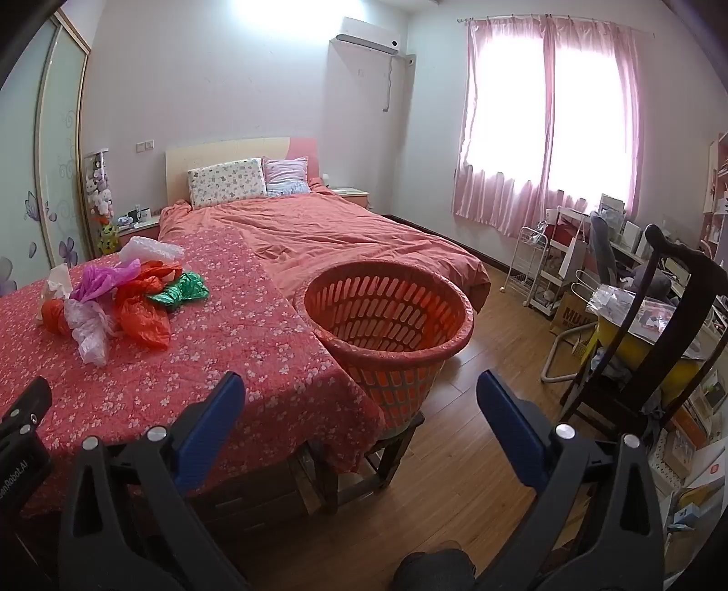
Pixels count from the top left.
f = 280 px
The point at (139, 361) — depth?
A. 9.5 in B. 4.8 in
A
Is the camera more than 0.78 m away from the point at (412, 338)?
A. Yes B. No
B
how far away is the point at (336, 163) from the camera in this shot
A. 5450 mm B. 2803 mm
B
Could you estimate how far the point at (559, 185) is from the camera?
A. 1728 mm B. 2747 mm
A
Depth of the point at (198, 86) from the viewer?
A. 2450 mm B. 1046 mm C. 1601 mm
C
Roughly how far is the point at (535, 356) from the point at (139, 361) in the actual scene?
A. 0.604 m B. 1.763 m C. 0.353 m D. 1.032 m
B
